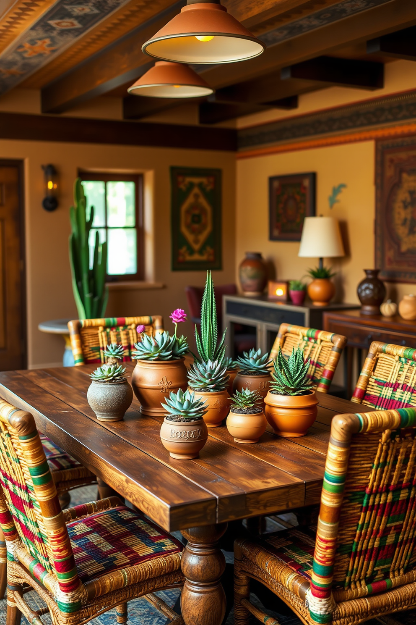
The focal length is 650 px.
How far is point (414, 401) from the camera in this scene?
7.39 ft

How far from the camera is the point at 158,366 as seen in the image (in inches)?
84.4

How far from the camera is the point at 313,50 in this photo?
3629 millimetres

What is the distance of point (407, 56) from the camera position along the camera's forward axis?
147 inches

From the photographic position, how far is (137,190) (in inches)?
255

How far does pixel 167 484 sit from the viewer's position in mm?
1558

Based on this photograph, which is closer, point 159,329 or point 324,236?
point 159,329

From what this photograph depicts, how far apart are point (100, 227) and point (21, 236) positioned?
767 mm

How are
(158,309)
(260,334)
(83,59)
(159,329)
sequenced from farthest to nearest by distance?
(158,309)
(260,334)
(83,59)
(159,329)

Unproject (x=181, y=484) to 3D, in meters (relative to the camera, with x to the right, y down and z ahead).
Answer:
(-0.06, 0.41, 1.56)

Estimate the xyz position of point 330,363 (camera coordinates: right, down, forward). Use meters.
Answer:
(0.50, 0.21, 2.67)

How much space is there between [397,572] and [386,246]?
353cm

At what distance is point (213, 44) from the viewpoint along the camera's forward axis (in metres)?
2.22

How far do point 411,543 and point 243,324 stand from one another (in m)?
4.23

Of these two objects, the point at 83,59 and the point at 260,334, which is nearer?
the point at 83,59

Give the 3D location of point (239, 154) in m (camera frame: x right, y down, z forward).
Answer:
(0.32, -1.63, 6.73)

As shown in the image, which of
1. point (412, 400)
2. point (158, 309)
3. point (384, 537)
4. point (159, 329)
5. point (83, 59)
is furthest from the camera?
point (158, 309)

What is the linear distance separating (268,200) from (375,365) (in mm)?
3927

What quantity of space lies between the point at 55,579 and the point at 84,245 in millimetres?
4068

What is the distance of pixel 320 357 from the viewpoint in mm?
2750

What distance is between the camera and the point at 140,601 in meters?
2.45

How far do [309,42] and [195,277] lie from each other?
3280 millimetres

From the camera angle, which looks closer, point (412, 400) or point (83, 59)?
point (412, 400)
